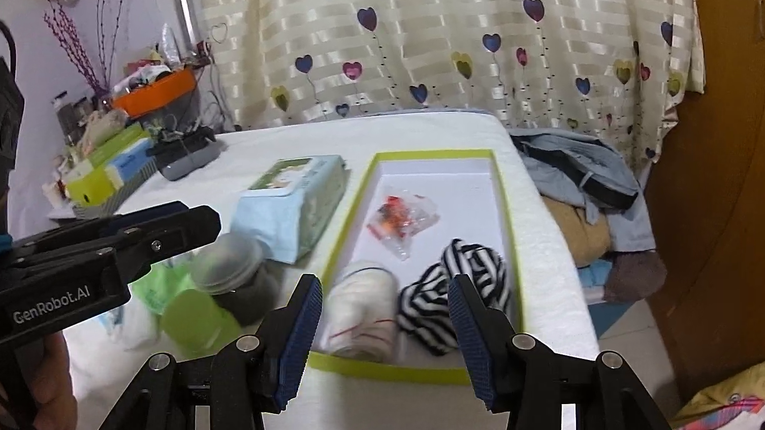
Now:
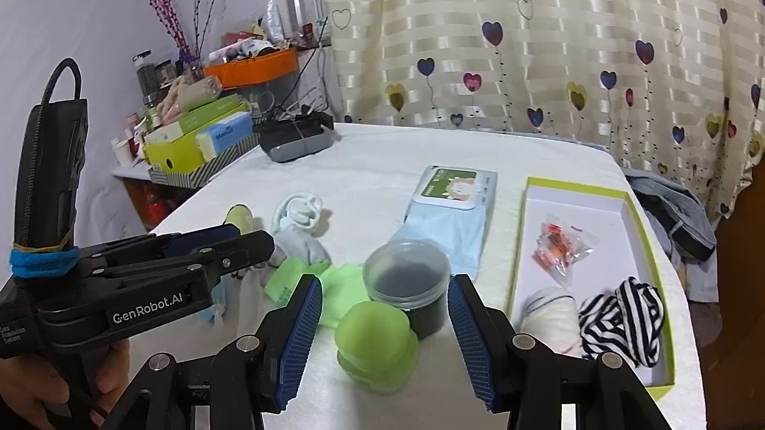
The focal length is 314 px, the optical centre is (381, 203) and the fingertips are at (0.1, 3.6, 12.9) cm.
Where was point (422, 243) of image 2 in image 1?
[241, 234]
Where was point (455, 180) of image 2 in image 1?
[286, 170]
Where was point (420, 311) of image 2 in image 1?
[226, 295]
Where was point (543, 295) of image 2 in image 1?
[347, 270]
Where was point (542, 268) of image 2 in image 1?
[380, 243]
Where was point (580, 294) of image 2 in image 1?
[419, 265]
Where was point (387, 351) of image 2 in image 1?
[203, 335]
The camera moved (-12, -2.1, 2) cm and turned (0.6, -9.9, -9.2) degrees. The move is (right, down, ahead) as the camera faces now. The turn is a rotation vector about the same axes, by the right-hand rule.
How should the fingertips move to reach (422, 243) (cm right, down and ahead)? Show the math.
Match in image 1: (241, 234)
Lens distortion: too large to triangulate
Depth by eye ≈ 26.5 cm
Right of the camera = (x - centre x) · depth / focal length = (422 - 381) · 26.5 / 314 = 3.5 cm
Down from the camera = (y - centre y) · depth / focal length = (243 - 203) · 26.5 / 314 = 3.4 cm
Offset = (right, down, depth) - fingertips = (3.5, 3.4, 26.5) - (0.1, 3.6, 12.9) = (3.4, -0.2, 13.6) cm
Between the fingers? no
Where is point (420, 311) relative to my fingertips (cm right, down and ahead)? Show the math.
Match in image 1: (226, 295)
Lens distortion: too large to triangulate
Depth by eye ≈ 22.3 cm
Right of the camera ≈ 2.9 cm
Down from the camera ≈ 8.1 cm
Offset = (right, down, depth) - fingertips = (2.9, 8.1, 22.3) - (0.1, 3.6, 12.9) = (2.8, 4.5, 9.4) cm
Between the fingers? no
